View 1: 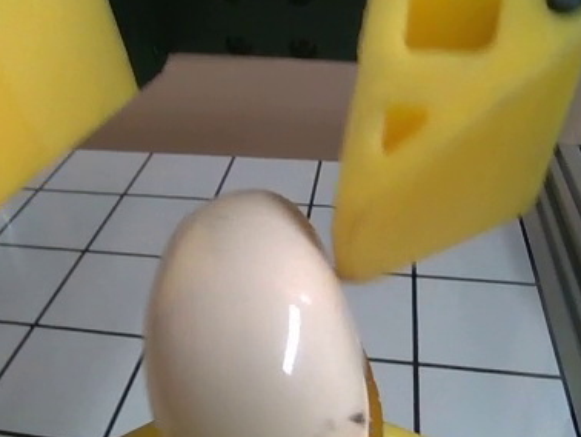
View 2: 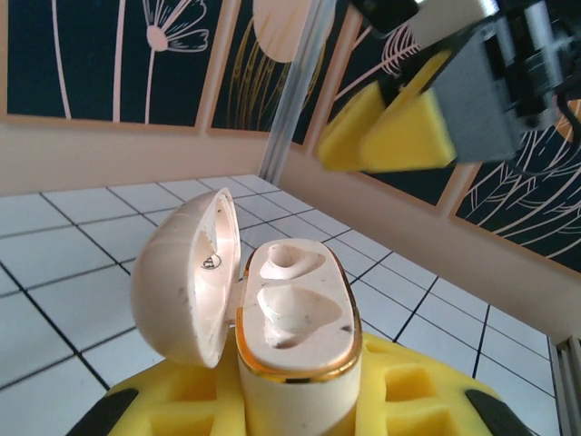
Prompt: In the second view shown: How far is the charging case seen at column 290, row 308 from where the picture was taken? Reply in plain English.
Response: From the look of it, the charging case seen at column 290, row 308 is 72 mm from the camera.

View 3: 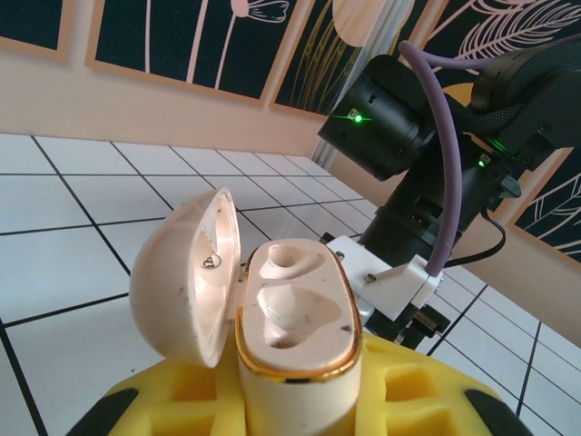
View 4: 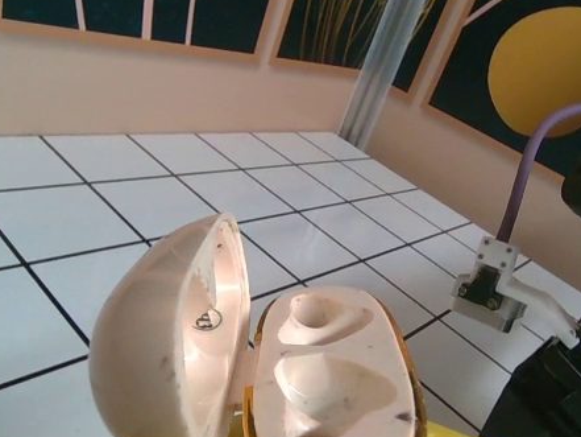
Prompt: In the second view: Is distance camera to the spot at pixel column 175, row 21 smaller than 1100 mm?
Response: Yes

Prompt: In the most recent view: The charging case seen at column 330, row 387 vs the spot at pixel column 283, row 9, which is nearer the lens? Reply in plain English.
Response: Of the charging case seen at column 330, row 387 and the spot at pixel column 283, row 9, the lower depth value goes to the charging case seen at column 330, row 387.

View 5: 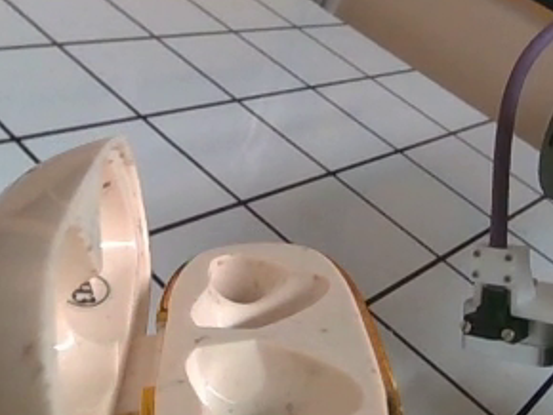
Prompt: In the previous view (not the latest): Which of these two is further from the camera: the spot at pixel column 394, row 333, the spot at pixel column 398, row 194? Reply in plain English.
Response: In terms of distance to the camera, between the spot at pixel column 394, row 333 and the spot at pixel column 398, row 194 the larger belongs to the spot at pixel column 398, row 194.

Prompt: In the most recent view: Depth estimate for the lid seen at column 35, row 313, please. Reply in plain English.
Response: The distance from the camera to the lid seen at column 35, row 313 is 61 mm.

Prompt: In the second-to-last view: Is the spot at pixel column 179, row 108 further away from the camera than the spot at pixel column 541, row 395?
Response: Yes

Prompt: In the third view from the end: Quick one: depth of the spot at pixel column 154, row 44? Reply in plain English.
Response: Seen from the camera, the spot at pixel column 154, row 44 lies at a depth of 496 mm.

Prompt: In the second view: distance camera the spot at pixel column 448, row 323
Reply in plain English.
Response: The spot at pixel column 448, row 323 lies at roughly 550 mm from the camera.

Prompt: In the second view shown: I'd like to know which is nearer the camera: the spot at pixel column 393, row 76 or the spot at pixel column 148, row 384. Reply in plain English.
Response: Of the spot at pixel column 393, row 76 and the spot at pixel column 148, row 384, the camera is closer to the spot at pixel column 148, row 384.

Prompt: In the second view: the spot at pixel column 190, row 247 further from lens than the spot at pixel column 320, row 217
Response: No

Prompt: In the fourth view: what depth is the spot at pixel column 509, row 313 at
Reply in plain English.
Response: The camera is separated from the spot at pixel column 509, row 313 by 297 mm.

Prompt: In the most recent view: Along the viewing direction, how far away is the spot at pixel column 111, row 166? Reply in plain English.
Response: Measured from the camera, the spot at pixel column 111, row 166 is 88 mm away.

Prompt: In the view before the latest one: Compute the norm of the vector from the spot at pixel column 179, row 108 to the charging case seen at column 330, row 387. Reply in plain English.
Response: The charging case seen at column 330, row 387 lies at a distance from the spot at pixel column 179, row 108 of about 634 mm.

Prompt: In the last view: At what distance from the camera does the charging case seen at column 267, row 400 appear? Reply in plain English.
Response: The range from the camera to the charging case seen at column 267, row 400 is 72 mm.

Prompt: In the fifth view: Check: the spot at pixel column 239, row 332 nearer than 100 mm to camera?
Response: Yes

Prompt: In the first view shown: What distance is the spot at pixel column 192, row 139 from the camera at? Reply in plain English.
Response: In camera coordinates, the spot at pixel column 192, row 139 has a depth of 769 mm.

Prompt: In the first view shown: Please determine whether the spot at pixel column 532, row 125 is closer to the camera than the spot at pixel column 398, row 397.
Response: Yes

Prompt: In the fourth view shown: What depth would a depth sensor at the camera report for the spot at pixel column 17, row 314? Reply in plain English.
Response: Seen from the camera, the spot at pixel column 17, row 314 lies at a depth of 339 mm.

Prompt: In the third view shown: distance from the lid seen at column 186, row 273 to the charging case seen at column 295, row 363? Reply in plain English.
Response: Going straight from the lid seen at column 186, row 273 to the charging case seen at column 295, row 363 covers 23 mm.

